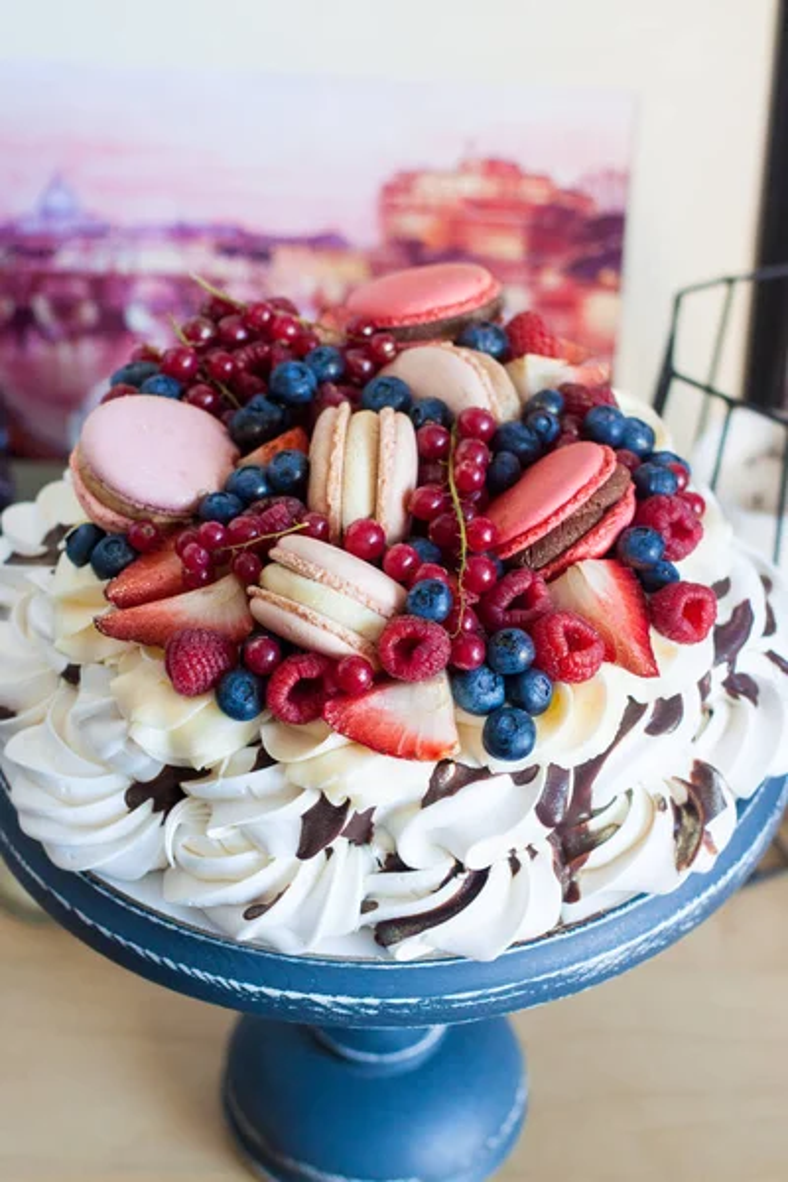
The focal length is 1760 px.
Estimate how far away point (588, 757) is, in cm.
45.3
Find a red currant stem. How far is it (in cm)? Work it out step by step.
Position in the image: (459, 528)
Edges: (454, 426), (458, 635)
Span in the image = √((458 - 454)² + (635 - 426)²) = 209 px
Physical span ≈ 5.4 cm
Distance from the camera = focal length · physical span / span in the image = 1760 · 5.4 / 209 = 45.5 cm
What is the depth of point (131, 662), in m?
0.47
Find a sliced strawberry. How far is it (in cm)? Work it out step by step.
Position in the image: (184, 615)
Edges: (97, 627), (247, 605)
Span in the image = √((247 - 97)² + (627 - 605)²) = 152 px
Physical span ≈ 4.0 cm
Distance from the camera = focal length · physical span / span in the image = 1760 · 4.0 / 152 = 46.3 cm
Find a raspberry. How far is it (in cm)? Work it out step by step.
Position in the image: (566, 647)
Edges: (538, 619), (593, 674)
Span in the image = √((593 - 538)² + (674 - 619)²) = 78 px
Physical span ≈ 2.0 cm
Distance from the camera = focal length · physical span / span in the image = 1760 · 2.0 / 78 = 45.1 cm
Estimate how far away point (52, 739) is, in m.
0.48
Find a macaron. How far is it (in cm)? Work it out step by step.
Position in the image: (148, 461)
Edges: (73, 477), (231, 442)
Span in the image = √((231 - 73)² + (477 - 442)²) = 162 px
Physical span ≈ 4.6 cm
Distance from the camera = focal length · physical span / span in the image = 1760 · 4.6 / 162 = 50.0 cm
